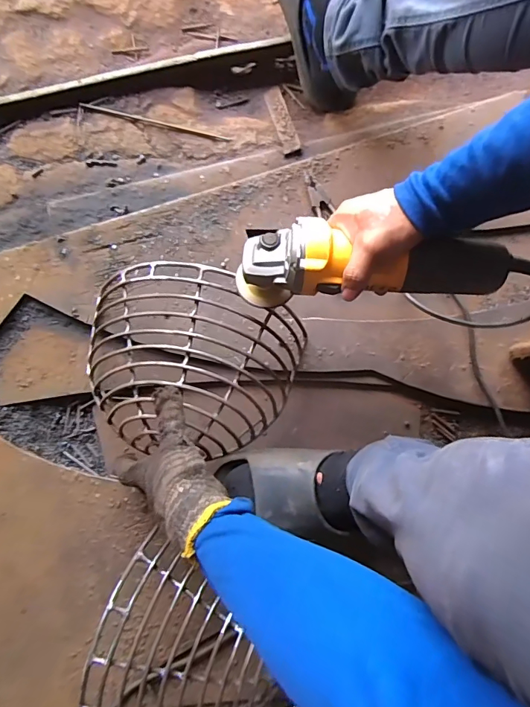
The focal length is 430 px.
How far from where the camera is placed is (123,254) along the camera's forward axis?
580 mm

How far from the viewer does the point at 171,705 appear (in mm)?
549

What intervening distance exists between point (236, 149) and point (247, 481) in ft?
1.55

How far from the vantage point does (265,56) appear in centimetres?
65.1

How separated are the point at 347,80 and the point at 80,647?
815 millimetres

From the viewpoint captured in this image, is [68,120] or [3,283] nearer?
[3,283]

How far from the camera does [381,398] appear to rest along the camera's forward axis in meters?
0.60

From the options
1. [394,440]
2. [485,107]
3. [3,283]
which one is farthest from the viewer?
[485,107]

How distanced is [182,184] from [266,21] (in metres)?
0.31

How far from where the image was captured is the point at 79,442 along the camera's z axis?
0.58 meters

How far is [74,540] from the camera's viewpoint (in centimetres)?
54.4

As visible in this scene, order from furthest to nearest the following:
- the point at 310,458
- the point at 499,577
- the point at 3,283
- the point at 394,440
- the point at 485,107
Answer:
the point at 485,107 > the point at 3,283 > the point at 310,458 > the point at 394,440 > the point at 499,577

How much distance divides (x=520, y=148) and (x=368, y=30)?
0.994 feet

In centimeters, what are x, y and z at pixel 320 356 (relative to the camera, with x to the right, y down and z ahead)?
(7.7, 0.4, 59.4)

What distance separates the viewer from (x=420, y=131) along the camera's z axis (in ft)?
2.02

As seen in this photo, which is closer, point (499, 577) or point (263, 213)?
point (499, 577)

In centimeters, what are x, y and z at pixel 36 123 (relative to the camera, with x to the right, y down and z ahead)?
(-33.1, -33.3, 62.0)

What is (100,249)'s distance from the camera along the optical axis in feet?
1.89

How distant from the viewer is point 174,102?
634mm

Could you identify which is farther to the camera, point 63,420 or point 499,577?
point 63,420

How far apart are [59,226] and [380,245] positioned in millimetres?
453

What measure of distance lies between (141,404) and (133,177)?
346 mm

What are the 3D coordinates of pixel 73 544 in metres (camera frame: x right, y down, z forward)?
(-0.243, 0.242, 0.544)
